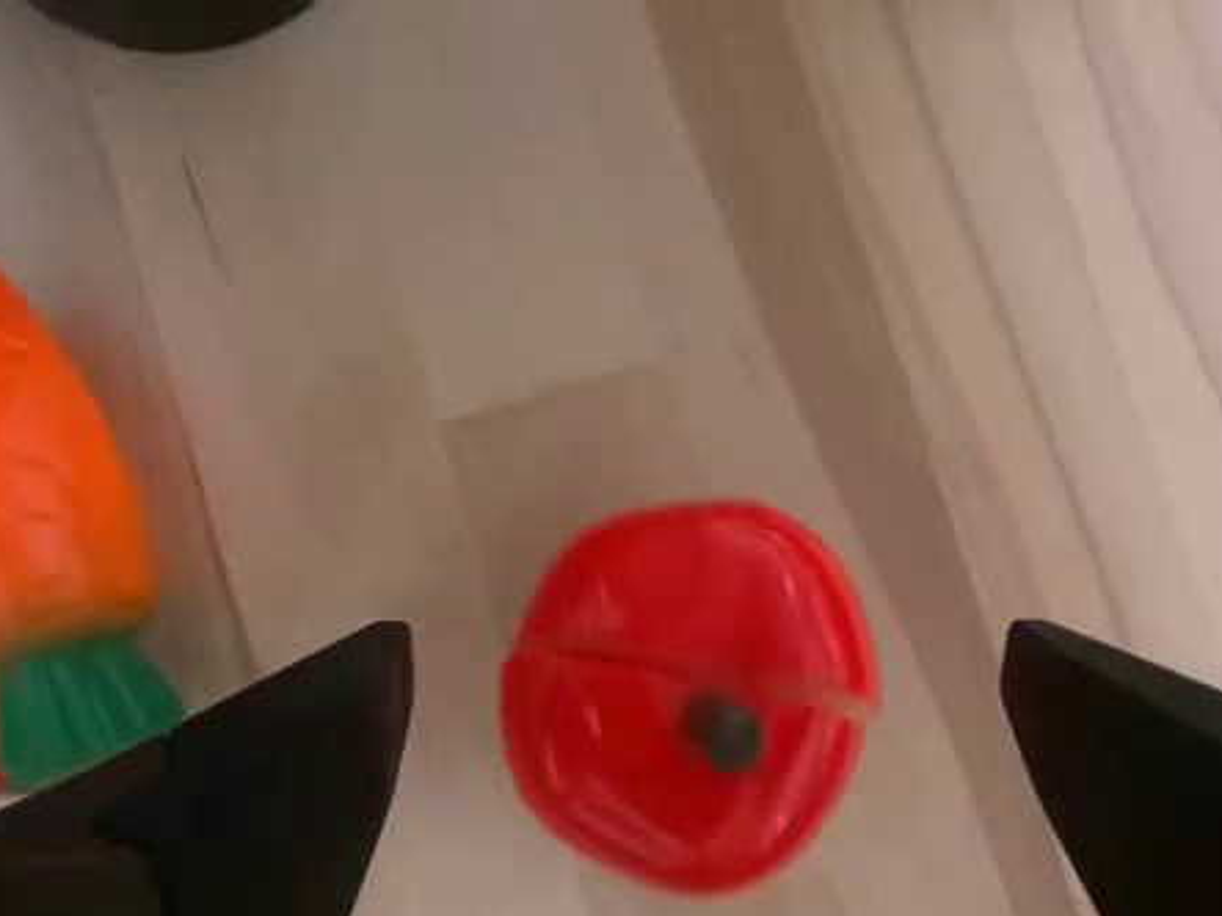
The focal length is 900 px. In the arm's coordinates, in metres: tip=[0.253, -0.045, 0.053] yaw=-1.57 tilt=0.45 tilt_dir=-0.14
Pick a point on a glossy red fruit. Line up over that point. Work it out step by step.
Glossy red fruit: pixel (690, 671)
Where the gripper would land: (709, 648)
Gap right in the image ≈ -0.003 m
Gap up in the image ≈ -0.003 m
Image right, in the arm's axes = (cos(yaw), sin(yaw)) = (cos(-1.57), sin(-1.57)) = (0.001, -1.000)
Image up, in the arm's axes = (-sin(yaw), cos(yaw)) = (1.000, 0.001)
Move = gap right × image right + gap up × image up = -0.003 × (0.001, -1.000) + (-0.003) × (1.000, 0.001) = (-0.003, 0.003) m
Target = tip + move = (0.253, -0.045) + (-0.003, 0.003) = (0.250, -0.042) m
Distance to move = √((-0.003)² + 0.003²) = 0.004 m
Lined up before the move (within 0.02 m)? 0.004 < 0.02, so yes
